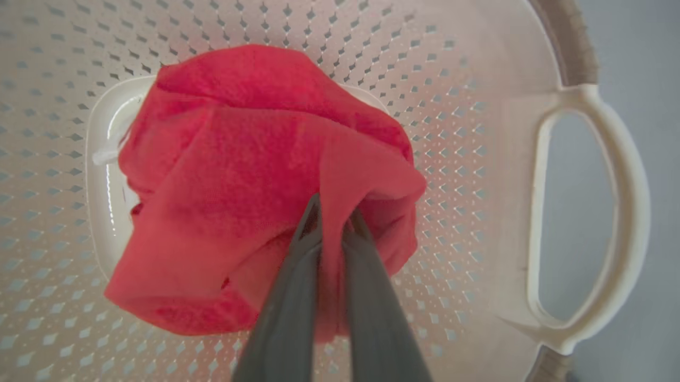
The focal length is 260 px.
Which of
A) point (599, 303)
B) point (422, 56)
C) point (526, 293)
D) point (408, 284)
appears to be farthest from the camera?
point (408, 284)

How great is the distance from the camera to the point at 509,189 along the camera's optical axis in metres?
0.149

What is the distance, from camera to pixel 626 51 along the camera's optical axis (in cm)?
28.9

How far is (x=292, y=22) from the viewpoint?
0.152 m

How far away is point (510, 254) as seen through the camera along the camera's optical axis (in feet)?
0.482

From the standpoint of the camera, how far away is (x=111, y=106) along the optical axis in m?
0.196

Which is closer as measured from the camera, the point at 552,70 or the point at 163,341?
the point at 552,70

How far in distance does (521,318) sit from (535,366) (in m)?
0.022

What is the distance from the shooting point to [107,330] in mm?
176

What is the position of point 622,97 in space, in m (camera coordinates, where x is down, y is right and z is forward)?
(-0.104, 0.340, 0.295)

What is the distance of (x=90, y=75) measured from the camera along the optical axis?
0.167 meters

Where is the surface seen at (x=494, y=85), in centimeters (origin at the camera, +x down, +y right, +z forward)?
(-5.5, 8.7, 14.3)

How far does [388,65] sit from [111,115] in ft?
0.710

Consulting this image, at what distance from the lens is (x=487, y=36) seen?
0.428 feet

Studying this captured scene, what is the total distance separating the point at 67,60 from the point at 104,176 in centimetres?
9.2

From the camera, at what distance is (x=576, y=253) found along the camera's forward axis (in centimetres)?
31.3

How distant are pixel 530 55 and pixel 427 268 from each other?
158 mm

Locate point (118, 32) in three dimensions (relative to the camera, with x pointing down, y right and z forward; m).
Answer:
(-0.091, -0.131, 0.150)

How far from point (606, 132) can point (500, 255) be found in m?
0.082

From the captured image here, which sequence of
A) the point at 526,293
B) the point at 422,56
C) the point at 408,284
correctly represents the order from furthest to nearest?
the point at 408,284, the point at 422,56, the point at 526,293

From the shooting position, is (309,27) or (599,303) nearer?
(599,303)

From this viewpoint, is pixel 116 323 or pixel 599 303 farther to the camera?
pixel 116 323

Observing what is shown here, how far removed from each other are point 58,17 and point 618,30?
0.509 meters
